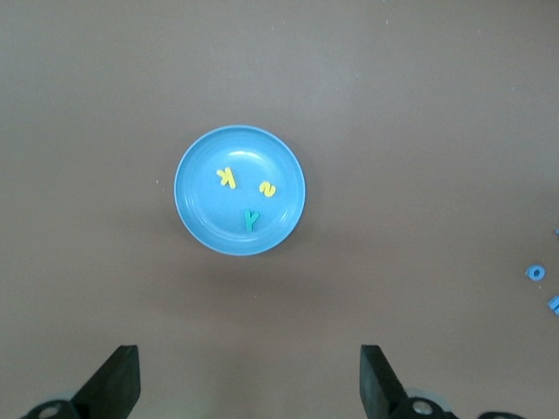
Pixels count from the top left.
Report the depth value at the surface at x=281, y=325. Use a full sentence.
The estimated depth of the surface at x=281, y=325 from the camera is 0.633 m.
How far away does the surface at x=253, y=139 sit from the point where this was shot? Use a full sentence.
The estimated depth of the surface at x=253, y=139 from the camera is 0.566 m.
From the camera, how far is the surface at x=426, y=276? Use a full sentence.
The depth at the surface at x=426, y=276 is 0.619 m.
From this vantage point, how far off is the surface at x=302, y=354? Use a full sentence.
The surface at x=302, y=354 appears at a camera distance of 0.643 m.
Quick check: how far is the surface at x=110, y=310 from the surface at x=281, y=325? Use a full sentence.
The surface at x=110, y=310 and the surface at x=281, y=325 sit about 0.292 m from each other.
